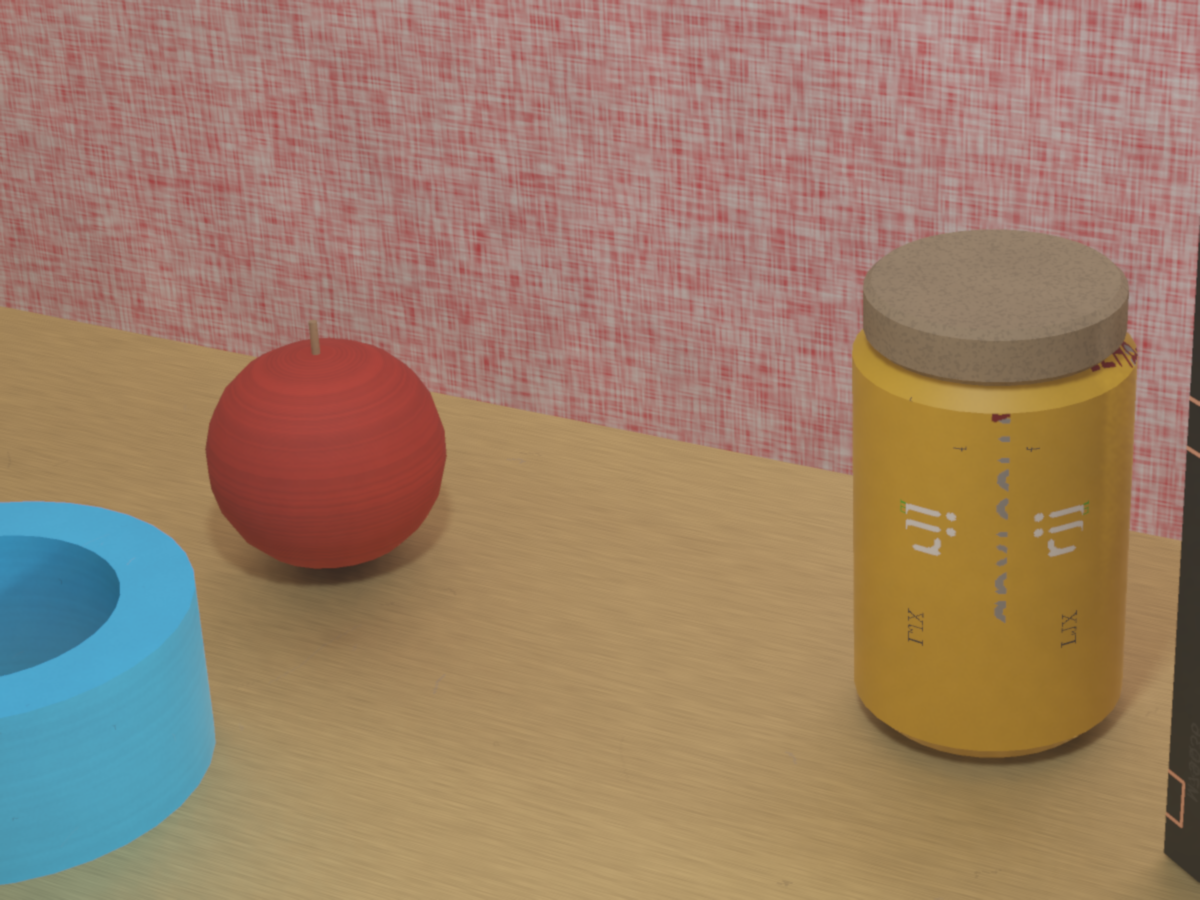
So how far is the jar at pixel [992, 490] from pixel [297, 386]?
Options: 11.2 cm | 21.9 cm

21.9 cm

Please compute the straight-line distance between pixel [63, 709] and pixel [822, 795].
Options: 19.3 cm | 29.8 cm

19.3 cm

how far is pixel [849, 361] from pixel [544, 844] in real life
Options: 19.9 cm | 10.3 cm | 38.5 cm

38.5 cm

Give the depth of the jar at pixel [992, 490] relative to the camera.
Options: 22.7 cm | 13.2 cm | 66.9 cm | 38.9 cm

66.9 cm

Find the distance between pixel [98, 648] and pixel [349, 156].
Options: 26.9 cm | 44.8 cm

44.8 cm

